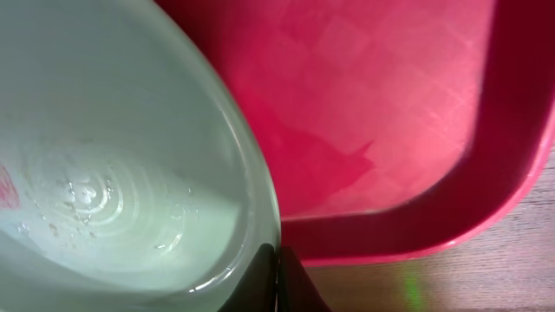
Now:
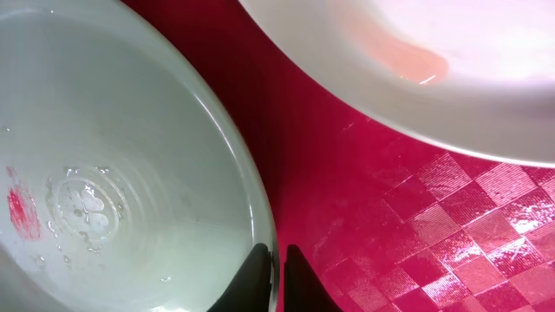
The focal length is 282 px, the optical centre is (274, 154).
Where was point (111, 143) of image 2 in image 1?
out of view
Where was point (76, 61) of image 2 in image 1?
out of view
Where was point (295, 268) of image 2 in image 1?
on the gripper
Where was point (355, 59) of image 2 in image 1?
out of view
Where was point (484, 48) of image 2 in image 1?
out of view
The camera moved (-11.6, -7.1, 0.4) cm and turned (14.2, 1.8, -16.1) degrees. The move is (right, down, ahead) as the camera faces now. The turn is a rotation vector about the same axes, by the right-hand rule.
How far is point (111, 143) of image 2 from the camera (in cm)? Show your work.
In image 1: out of view, so can't triangulate
Depth ≈ 11.2 cm
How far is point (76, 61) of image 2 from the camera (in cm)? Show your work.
In image 1: out of view, so can't triangulate
Depth ≈ 10.4 cm
